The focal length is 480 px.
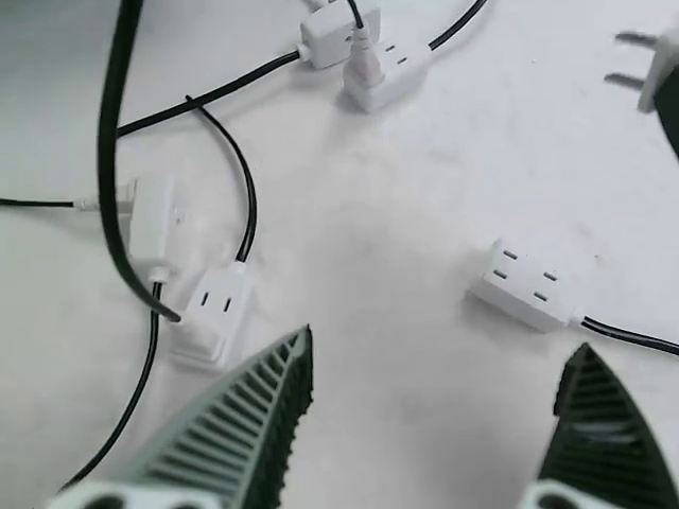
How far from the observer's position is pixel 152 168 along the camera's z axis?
29.3 cm

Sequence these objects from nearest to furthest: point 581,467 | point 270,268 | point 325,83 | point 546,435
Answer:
1. point 581,467
2. point 546,435
3. point 270,268
4. point 325,83

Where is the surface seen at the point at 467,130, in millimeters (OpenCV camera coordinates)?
(78, -75, 293)

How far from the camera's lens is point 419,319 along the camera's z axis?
0.253m

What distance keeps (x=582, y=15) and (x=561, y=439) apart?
32.7 centimetres

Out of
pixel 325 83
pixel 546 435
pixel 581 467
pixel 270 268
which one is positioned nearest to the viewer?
pixel 581 467

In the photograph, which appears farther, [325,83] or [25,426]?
[325,83]

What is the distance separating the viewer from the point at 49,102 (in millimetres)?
314

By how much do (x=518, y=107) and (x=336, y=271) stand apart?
6.07 inches

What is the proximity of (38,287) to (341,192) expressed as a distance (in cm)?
17.8

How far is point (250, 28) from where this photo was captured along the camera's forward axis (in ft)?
1.079

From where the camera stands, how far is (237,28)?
32.9 centimetres

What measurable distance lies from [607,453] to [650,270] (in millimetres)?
214

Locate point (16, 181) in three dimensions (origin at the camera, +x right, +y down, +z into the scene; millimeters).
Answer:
(-198, -44, 294)

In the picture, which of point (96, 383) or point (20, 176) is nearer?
point (96, 383)

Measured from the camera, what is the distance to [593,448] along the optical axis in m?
0.085

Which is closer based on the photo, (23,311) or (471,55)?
(23,311)

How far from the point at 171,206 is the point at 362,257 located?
0.349 ft

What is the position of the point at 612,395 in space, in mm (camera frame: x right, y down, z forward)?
(55, 28, 97)

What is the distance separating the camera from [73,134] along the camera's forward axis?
304 mm

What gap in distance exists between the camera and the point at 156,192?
255 mm

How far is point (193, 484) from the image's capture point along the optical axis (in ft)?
0.260

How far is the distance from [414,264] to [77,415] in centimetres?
19.0
